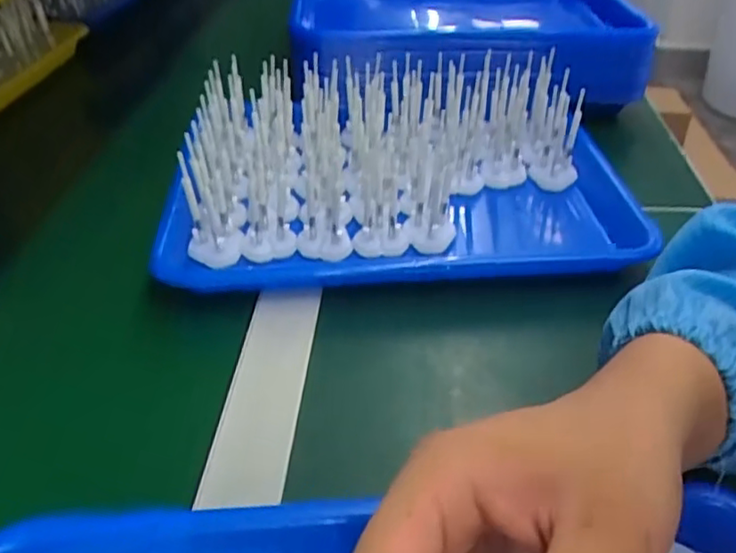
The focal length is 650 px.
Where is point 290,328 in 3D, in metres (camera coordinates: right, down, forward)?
(-0.047, 0.031, 0.394)

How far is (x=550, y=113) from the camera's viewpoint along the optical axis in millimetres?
509

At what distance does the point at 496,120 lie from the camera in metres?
0.548

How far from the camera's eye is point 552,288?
0.437 m

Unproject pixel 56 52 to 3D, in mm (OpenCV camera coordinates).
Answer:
(-334, -240, 704)

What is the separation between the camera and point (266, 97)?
0.521 metres

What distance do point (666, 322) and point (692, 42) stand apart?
7.808ft

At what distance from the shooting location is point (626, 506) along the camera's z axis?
7.13 inches

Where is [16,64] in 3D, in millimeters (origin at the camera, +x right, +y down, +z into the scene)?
(-356, -215, 667)

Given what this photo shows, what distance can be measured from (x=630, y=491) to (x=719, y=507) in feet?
0.412

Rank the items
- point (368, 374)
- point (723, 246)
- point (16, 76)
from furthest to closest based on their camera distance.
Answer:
point (16, 76) → point (368, 374) → point (723, 246)

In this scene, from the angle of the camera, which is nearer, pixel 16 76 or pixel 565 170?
pixel 565 170

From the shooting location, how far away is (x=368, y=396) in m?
0.368

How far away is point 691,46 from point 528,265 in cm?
228.2

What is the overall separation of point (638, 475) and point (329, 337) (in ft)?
0.768

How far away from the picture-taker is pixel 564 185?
20.43 inches

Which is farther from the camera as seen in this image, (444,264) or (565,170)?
(565,170)

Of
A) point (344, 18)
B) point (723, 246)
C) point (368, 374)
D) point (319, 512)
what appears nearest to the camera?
point (319, 512)

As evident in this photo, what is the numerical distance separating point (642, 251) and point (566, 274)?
0.051 m

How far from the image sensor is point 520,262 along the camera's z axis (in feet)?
1.327

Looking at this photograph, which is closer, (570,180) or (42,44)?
(570,180)

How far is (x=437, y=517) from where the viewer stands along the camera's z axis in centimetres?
18.8

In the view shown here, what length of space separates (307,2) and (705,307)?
642mm
